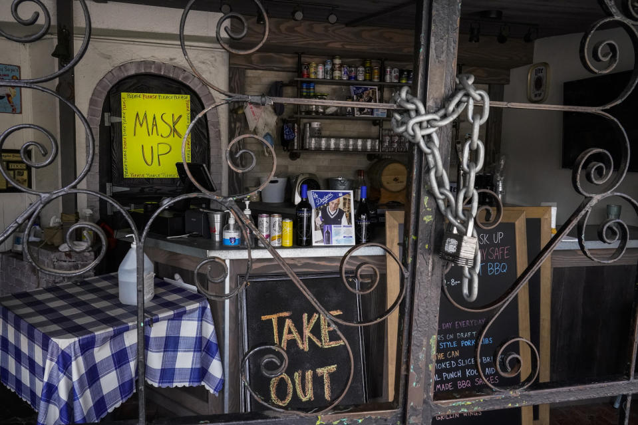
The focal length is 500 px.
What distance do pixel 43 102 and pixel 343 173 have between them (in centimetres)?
307

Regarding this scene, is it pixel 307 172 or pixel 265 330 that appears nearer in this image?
pixel 265 330

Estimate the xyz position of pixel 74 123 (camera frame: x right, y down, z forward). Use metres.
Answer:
(-2.28, -0.83, 4.66)

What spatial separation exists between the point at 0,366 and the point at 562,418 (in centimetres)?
290

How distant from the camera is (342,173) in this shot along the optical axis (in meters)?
5.68

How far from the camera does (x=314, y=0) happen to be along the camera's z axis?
4340 mm

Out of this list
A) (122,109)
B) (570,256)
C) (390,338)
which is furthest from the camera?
(122,109)

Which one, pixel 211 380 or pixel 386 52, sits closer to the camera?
pixel 211 380

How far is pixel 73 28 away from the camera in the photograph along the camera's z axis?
14.6 ft

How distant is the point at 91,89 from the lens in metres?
4.70

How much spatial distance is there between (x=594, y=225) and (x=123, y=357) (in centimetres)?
391

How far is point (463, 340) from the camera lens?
7.71 feet

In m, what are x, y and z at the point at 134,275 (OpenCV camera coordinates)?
(-0.80, 0.27, 2.16)

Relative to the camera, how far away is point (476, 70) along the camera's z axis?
5.92 m

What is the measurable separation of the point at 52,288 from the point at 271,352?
1.09 m

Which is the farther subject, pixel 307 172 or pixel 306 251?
pixel 307 172

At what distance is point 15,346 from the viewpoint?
6.45 ft

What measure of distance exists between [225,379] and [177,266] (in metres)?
0.64

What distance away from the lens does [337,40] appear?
5.12m

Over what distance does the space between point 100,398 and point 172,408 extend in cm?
99

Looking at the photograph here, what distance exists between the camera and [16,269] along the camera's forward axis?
4180mm

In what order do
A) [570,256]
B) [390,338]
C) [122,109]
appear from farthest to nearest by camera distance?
[122,109] > [570,256] > [390,338]

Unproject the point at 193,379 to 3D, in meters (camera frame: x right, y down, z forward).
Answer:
(-0.59, 0.78, 2.32)
